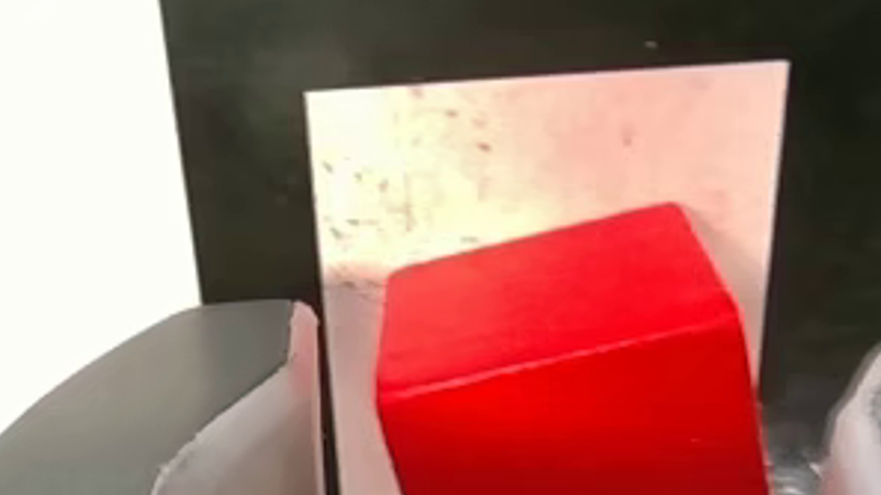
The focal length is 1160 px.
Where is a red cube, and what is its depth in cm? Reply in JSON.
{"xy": [565, 389], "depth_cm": 12.8}
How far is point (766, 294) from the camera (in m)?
0.160
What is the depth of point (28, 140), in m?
0.161
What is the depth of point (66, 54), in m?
0.155
